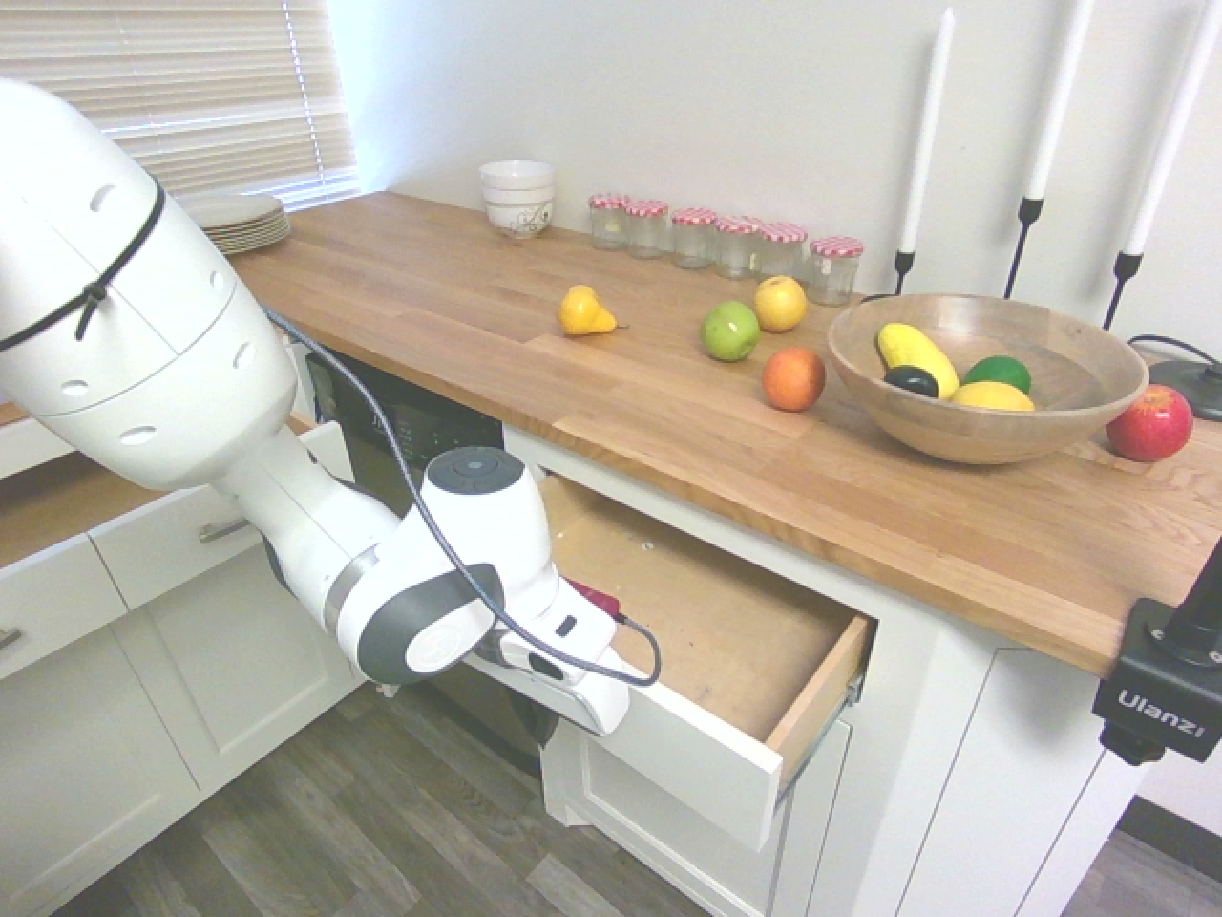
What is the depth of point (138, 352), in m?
0.302
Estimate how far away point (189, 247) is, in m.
0.316
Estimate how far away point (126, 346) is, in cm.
29.9
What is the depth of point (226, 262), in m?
0.340
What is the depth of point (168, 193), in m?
0.320
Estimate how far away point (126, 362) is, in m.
0.301
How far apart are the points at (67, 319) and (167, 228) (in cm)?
5.4
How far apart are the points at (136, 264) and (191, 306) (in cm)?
2.6
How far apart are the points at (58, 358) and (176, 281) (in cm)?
5.2
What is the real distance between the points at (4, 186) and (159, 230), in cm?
5.1
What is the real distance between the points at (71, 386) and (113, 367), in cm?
1.8
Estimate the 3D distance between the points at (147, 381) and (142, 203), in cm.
7.1
